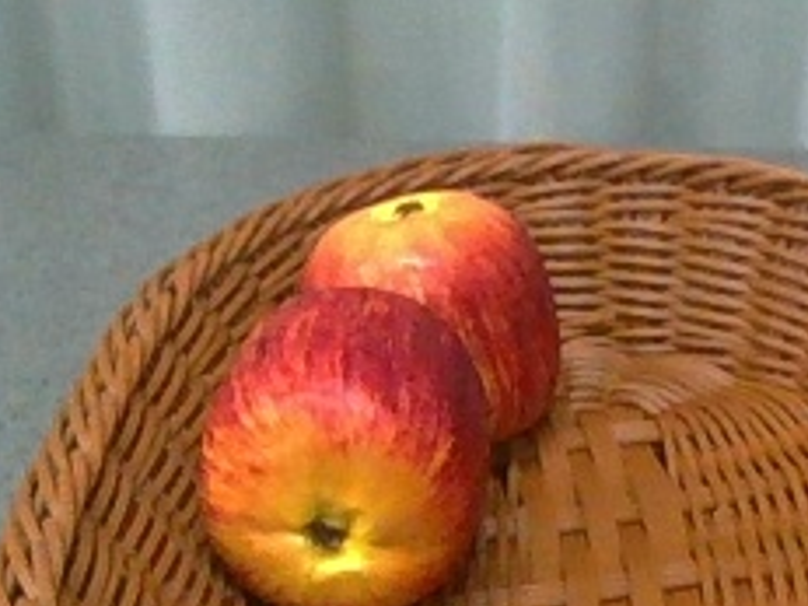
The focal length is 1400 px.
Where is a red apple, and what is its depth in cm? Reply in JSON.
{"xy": [341, 446], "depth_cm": 29.0}
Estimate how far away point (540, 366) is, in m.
0.37
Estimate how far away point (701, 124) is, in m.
0.68
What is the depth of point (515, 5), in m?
0.62
